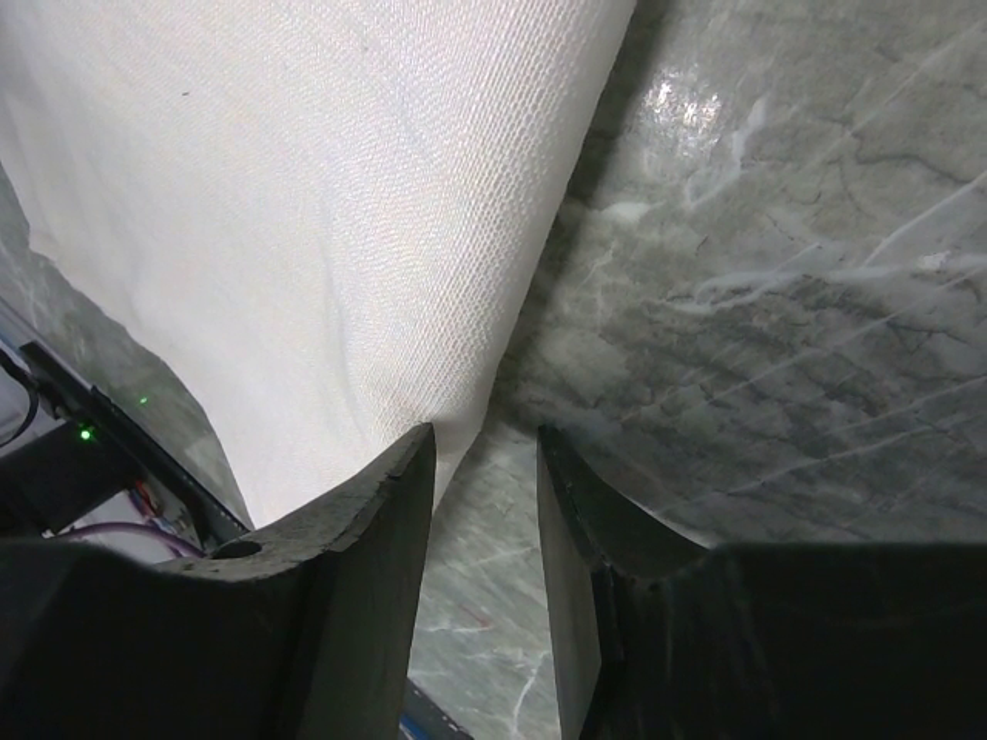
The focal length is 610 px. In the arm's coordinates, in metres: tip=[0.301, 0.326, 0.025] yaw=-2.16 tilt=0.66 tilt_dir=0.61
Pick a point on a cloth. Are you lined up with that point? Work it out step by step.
Cloth: at (303, 191)
Where the gripper would land if lowered vertically: (508, 418)
Error right in the picture ~ -0.059 m
Error up in the picture ~ 0.049 m
Picture right, in the arm's axes = (cos(yaw), sin(yaw)) = (cos(-2.16), sin(-2.16)) = (-0.556, -0.831)
Picture up, in the arm's axes = (-sin(yaw), cos(yaw)) = (0.831, -0.556)
Move = error right * picture right + error up * picture up = -0.059 * (-0.556, -0.831) + 0.049 * (0.831, -0.556) = (0.074, 0.022) m
Goal = tip + move = (0.301, 0.326) + (0.074, 0.022) = (0.375, 0.348) m
Distance to move = sqrt(0.074**2 + 0.022**2) = 0.077 m
Lined up (within 0.02 m)? 0.077 >= 0.02, so no
